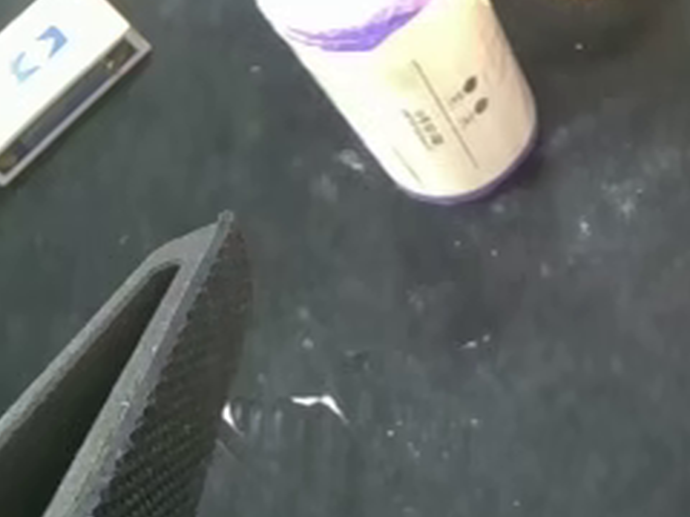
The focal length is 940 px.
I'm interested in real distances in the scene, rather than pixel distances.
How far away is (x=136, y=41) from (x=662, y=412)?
0.311 m

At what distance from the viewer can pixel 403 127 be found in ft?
1.044

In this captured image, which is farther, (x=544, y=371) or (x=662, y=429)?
(x=544, y=371)

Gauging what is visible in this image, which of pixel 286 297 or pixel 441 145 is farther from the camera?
pixel 286 297

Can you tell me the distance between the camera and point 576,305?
32.3cm

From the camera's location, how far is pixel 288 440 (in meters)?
0.351

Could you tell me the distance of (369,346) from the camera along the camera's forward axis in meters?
0.354

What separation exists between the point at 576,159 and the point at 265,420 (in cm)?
15.3

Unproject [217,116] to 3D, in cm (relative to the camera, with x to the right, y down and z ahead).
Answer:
(-5.5, -6.3, 44.2)

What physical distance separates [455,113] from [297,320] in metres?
0.107

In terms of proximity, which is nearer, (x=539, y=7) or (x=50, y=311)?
(x=539, y=7)

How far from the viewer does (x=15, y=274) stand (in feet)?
1.481

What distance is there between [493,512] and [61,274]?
0.757 feet

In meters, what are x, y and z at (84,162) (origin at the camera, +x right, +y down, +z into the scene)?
(-0.117, -0.044, 0.465)

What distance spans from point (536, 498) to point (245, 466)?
0.113 metres

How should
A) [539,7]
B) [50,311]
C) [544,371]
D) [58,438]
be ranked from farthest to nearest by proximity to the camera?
[50,311]
[539,7]
[544,371]
[58,438]

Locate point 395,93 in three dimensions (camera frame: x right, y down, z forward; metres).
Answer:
(0.017, -0.052, 0.302)

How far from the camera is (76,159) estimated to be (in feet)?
1.536

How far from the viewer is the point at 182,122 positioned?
0.449 metres

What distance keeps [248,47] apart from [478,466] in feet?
0.770

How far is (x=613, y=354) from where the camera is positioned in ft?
1.013

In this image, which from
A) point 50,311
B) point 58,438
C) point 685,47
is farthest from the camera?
point 50,311

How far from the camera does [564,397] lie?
1.016 ft
